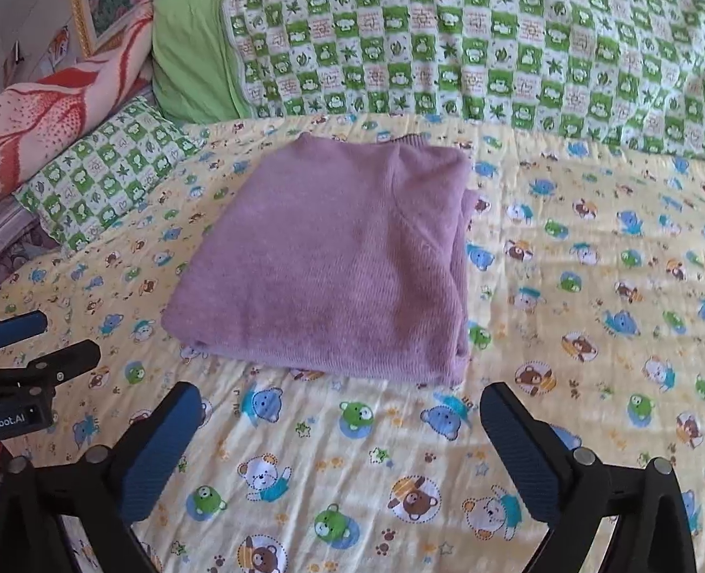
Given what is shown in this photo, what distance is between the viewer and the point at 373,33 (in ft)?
1.269

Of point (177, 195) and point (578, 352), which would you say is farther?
point (177, 195)

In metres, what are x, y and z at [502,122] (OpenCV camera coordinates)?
(0.226, -0.245, 0.420)

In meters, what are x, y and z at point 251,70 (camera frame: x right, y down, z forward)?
(-0.174, -0.381, 0.477)

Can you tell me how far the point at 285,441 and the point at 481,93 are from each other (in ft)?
1.599

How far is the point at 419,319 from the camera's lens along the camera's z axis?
0.623 ft

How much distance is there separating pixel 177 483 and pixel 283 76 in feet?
1.871

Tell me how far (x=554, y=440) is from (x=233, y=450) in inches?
7.43

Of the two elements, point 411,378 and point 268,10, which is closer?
point 411,378

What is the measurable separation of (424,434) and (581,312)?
166mm

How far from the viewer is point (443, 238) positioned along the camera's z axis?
9.20 inches

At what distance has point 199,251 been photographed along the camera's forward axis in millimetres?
253

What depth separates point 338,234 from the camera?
9.84 inches

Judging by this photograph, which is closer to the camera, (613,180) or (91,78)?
(613,180)

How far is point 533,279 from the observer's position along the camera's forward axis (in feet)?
0.897

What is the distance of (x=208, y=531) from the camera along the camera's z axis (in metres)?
0.147

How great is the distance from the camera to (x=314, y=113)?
0.524m

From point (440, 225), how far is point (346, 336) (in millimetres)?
110

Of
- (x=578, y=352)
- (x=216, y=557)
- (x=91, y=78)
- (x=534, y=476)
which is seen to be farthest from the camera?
(x=91, y=78)

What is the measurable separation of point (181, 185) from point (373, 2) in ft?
1.342

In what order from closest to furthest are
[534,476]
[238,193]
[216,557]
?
[534,476] → [216,557] → [238,193]

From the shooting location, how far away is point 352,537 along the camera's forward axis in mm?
147

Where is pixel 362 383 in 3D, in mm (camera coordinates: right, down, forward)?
(7, 67, 223)
